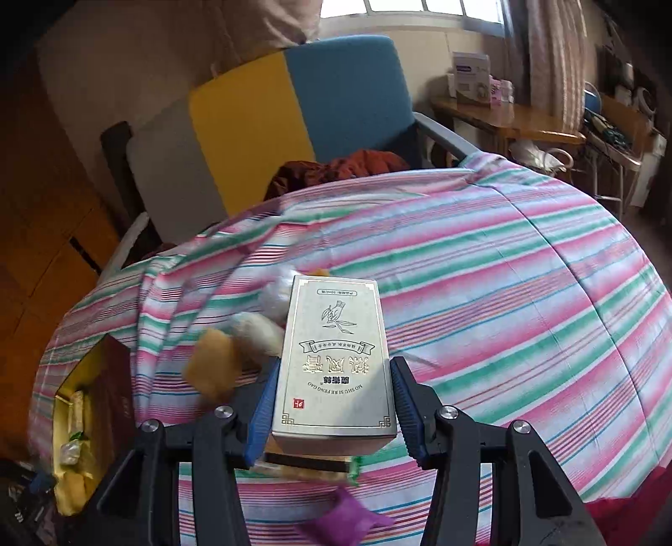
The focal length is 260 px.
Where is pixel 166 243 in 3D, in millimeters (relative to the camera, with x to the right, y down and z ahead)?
(-747, -220, 952)

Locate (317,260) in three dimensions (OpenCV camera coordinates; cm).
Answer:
(-2.4, -4.5, 35.5)

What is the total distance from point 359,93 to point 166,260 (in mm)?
747

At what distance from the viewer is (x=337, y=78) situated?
0.616m

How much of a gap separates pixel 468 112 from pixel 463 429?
3.224 feet

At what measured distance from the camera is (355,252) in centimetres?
34.7

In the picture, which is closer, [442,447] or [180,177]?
[442,447]

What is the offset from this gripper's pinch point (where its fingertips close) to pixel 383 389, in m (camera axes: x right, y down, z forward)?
(0.020, 0.005, -0.024)

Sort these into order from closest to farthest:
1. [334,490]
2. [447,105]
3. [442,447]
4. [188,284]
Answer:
[442,447], [334,490], [188,284], [447,105]

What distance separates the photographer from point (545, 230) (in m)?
0.293

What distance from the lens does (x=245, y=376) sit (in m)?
0.254

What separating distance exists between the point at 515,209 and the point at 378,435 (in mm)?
421

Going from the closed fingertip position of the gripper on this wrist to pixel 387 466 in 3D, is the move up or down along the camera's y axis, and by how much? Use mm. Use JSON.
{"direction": "down", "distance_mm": 111}

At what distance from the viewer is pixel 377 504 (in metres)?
0.159

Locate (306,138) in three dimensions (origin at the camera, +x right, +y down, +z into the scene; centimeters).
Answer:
(-9.4, -51.0, 73.8)

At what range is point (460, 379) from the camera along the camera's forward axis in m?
0.214

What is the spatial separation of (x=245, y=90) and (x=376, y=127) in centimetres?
46.3

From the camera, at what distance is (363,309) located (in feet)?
0.429

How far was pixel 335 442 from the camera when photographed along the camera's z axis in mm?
93

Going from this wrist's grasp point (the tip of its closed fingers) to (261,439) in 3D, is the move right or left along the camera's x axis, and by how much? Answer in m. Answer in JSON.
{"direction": "left", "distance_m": 0.026}

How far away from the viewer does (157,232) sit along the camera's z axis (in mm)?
921

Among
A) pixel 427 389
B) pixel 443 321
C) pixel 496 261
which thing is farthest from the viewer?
pixel 496 261

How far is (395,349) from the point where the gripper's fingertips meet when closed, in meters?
0.138

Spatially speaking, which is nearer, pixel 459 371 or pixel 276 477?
pixel 276 477

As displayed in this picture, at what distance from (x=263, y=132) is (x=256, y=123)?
40 millimetres

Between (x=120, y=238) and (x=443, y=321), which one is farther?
(x=120, y=238)

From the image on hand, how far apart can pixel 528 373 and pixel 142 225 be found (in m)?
1.231
